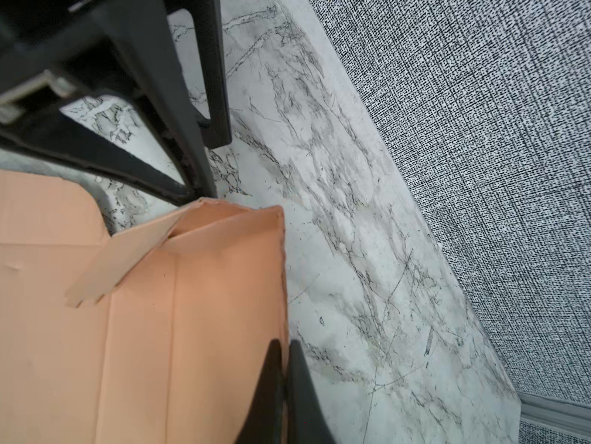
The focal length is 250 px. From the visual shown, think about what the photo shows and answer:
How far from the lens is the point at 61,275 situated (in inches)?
5.65

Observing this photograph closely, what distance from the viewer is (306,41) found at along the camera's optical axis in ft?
1.223

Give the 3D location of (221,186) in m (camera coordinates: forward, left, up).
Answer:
(0.236, 0.072, 0.032)

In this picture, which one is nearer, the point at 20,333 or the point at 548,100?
the point at 20,333

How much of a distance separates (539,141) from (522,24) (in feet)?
0.443

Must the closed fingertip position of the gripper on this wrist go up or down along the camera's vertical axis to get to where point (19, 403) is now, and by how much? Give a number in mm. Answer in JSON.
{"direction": "down", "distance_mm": 38}

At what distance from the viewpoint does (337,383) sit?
0.862 ft

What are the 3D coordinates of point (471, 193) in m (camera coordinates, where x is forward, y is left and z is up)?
(0.401, -0.278, 0.042)

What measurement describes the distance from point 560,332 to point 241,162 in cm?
54.5

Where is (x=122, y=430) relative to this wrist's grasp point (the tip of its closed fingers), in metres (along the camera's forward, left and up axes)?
(0.048, 0.099, -0.065)

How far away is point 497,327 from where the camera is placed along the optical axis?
465 millimetres

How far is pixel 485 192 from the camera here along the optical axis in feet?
1.277

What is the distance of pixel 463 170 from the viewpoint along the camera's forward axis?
1.295ft

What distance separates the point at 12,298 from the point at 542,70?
529 mm

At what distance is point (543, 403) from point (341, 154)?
0.562m

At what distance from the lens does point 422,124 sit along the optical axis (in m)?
0.400

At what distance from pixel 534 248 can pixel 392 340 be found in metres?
0.260

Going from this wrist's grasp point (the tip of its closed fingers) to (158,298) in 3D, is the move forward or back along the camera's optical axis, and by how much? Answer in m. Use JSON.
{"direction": "forward", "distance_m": 0.072}

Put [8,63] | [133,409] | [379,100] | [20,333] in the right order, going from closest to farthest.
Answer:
[8,63], [20,333], [133,409], [379,100]

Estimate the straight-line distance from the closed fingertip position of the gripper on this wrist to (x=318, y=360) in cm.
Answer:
18.1

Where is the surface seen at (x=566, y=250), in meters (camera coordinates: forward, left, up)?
(0.361, -0.381, -0.037)

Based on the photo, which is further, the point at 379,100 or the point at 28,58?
the point at 379,100

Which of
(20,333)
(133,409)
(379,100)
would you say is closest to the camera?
(20,333)

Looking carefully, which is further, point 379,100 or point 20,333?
point 379,100

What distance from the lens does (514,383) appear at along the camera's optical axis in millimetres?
491

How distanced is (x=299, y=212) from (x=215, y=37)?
0.202 m

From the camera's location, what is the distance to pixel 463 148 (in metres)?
0.383
